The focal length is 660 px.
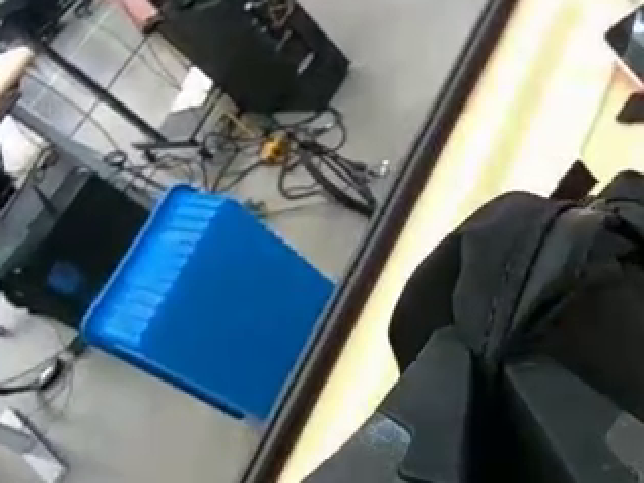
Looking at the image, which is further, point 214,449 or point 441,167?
point 214,449

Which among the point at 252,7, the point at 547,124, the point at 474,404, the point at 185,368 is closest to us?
the point at 474,404

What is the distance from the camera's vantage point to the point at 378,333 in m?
0.509

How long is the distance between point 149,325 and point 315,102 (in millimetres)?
1367

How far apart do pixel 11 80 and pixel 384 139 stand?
1.171m

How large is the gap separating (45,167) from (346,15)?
138.8 cm

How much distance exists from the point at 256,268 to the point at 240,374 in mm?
258

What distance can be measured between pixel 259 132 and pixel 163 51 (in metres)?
0.959

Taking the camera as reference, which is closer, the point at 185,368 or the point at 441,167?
the point at 441,167

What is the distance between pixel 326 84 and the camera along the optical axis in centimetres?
258.3

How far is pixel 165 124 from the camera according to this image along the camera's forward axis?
3385 mm

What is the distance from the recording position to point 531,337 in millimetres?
97

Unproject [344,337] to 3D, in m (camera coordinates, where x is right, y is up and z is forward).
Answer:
(0.019, -0.077, 0.528)

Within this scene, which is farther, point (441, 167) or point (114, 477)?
point (114, 477)

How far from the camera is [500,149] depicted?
0.531 m

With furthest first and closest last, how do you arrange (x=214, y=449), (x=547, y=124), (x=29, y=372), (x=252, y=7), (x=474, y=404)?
1. (x=29, y=372)
2. (x=252, y=7)
3. (x=214, y=449)
4. (x=547, y=124)
5. (x=474, y=404)

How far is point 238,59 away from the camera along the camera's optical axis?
8.435 ft

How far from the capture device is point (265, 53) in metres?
2.454

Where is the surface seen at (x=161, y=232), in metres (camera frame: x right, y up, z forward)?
(-0.373, 0.021, 1.640)

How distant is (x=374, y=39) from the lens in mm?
2652

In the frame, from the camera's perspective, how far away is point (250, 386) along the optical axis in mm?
1648

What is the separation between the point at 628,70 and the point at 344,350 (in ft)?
0.999

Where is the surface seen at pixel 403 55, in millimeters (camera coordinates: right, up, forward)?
(307, 692, 2437)
